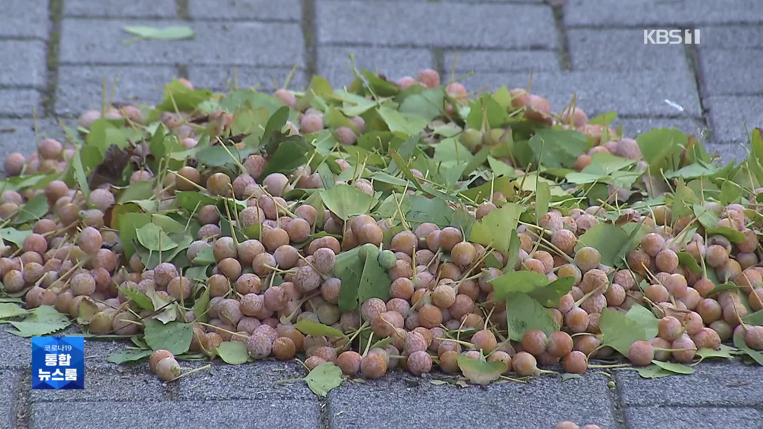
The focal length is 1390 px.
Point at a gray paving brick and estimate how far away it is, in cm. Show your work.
Position in the image: (188, 50)
Edges: (62, 41), (302, 43)
Size in pixels = sqrt((302 - 62)**2 + (43 - 41)**2) = 240 px
True size ~ 20.0 cm
Depth = focal length * true size / size in pixels = 1390 * 20.0 / 240 = 115.8 cm
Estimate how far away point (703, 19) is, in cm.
118.2
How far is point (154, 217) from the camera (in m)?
0.851
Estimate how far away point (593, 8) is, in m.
1.205
